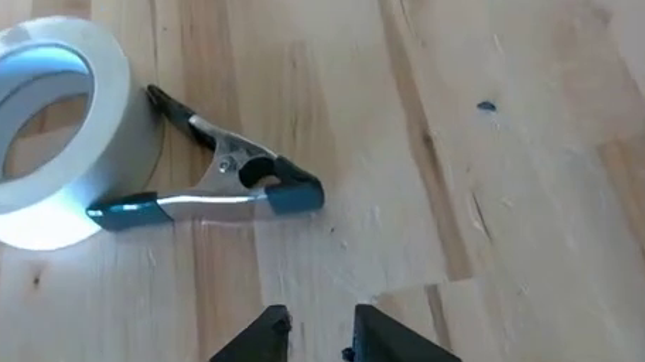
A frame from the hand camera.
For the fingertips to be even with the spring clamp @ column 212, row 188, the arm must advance 10.0 centimetres.
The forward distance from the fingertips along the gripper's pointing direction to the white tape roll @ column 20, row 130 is 17.1 centimetres.
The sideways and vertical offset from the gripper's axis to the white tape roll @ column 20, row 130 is 16.2 centimetres to the left and 2.9 centimetres up.
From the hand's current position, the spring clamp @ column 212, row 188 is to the left.
